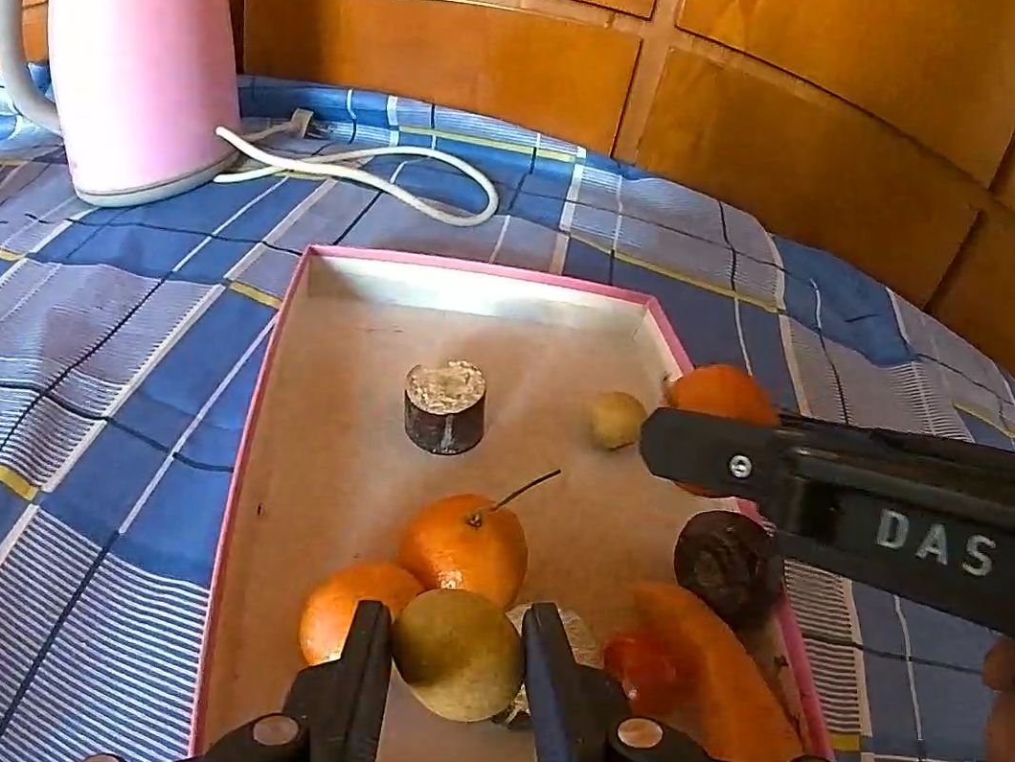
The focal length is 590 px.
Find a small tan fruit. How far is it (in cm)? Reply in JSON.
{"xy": [455, 641], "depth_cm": 10.8}
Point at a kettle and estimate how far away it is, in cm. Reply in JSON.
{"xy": [141, 40], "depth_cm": 27.3}
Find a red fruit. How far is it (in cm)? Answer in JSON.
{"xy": [641, 663], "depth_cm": 16.3}
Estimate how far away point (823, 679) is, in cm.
19.3
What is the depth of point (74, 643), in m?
0.16
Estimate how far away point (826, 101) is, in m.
0.37
